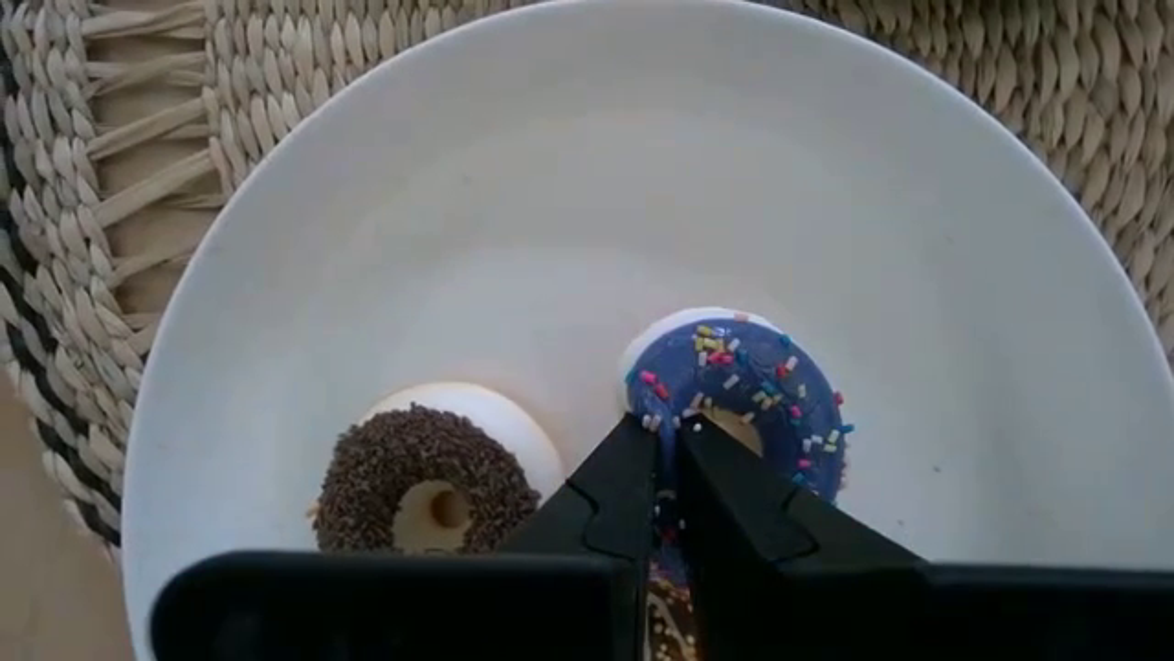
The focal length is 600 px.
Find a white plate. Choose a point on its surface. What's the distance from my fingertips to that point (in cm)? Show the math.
Where the fingertips would meet: at (647, 440), depth ≈ 11.0 cm
White plate: at (609, 164), depth ≈ 13.3 cm
Ahead = object depth - fingertip depth = 13.3 - 11.0 = 2.3 cm
Right of the fingertips ≈ -0.6 cm
Down from the fingertips ≈ -5.8 cm
Distance = sqrt(ahead^2 + right^2 + down^2) = sqrt(2.3^2 + (-0.6)^2 + (-5.8)^2) = 6.3 cm
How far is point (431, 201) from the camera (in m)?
0.133
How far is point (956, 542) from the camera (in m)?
0.122
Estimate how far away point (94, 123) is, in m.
0.150
